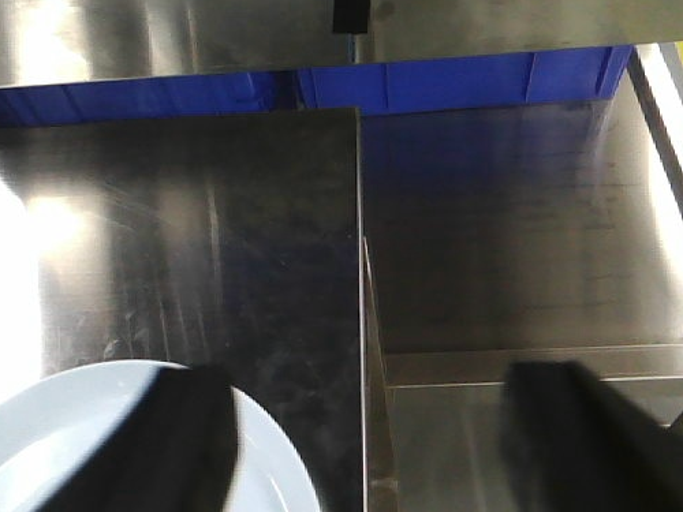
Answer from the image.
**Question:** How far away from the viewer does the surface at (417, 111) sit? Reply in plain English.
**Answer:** The surface at (417, 111) has a depth from the camera of 1019 mm.

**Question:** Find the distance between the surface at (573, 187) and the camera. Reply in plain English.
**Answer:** Looking through the camera, the surface at (573, 187) is about 905 mm away.

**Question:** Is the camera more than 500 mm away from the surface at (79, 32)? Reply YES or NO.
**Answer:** NO.

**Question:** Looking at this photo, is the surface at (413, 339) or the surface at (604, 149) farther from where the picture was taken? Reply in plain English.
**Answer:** Between the surface at (604, 149) and the surface at (413, 339), the one that lies farther from the camera is the surface at (604, 149).

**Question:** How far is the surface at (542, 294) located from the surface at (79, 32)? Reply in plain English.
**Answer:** Measured point to point, the surface at (542, 294) and the surface at (79, 32) are 618 mm apart.

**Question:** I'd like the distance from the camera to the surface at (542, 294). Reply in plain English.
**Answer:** From the viewpoint of this photo, the surface at (542, 294) is 815 mm away.

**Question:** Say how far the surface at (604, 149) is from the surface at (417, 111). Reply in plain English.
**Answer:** The straight-line distance between the surface at (604, 149) and the surface at (417, 111) is 273 mm.

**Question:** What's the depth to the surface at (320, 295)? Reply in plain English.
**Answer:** In camera coordinates, the surface at (320, 295) has a depth of 341 mm.

